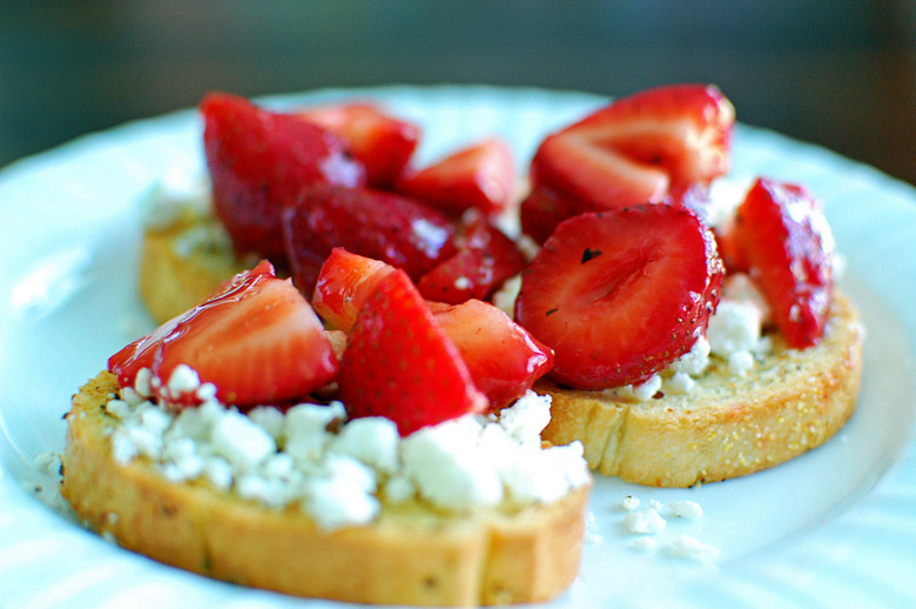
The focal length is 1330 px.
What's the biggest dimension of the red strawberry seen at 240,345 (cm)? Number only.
3.2

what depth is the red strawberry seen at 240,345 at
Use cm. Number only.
19.5

